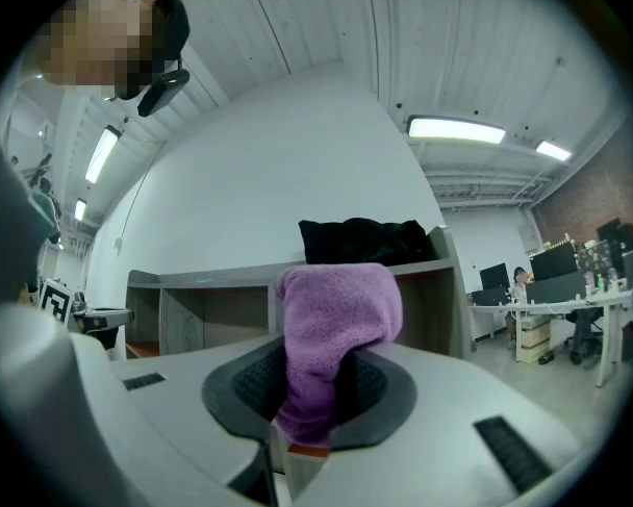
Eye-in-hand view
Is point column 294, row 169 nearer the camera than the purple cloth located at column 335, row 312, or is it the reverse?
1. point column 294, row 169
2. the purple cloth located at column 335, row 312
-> 2. the purple cloth located at column 335, row 312
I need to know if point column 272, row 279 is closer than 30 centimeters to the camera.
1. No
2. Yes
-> 2. Yes
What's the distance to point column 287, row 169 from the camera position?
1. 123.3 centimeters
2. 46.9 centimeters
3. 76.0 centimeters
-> 2. 46.9 centimeters
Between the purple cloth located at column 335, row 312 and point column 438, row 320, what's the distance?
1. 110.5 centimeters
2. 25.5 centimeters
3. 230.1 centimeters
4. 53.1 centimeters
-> 2. 25.5 centimeters
